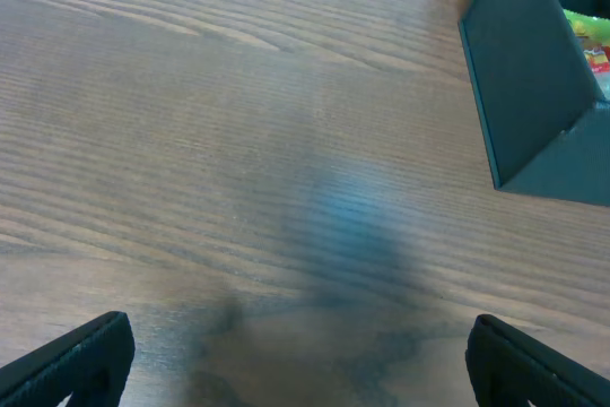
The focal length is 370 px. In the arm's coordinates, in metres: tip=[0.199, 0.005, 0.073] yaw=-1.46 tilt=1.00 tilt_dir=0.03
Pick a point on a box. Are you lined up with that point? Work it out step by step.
Box: pixel (569, 140)
Where the gripper would land if lowered straight down: (270, 372)
Offset right in the picture ≈ 0.152 m
Offset up in the picture ≈ 0.112 m
Picture right, in the arm's axes = (cos(yaw), sin(yaw)) = (cos(-1.46), sin(-1.46)) = (0.111, -0.994)
Picture up, in the arm's axes = (-sin(yaw), cos(yaw)) = (0.994, 0.111)
Move = offset right × picture right + offset up × picture up = 0.152 × (0.111, -0.994) + 0.112 × (0.994, 0.111) = (0.128, -0.139) m
Target = tip + move = (0.199, 0.005) + (0.128, -0.139) = (0.327, -0.134) m
Distance to move = √(0.128² + (-0.139)²) = 0.189 m
Lined up (within 0.02 m)? 0.189 ≥ 0.02, so no
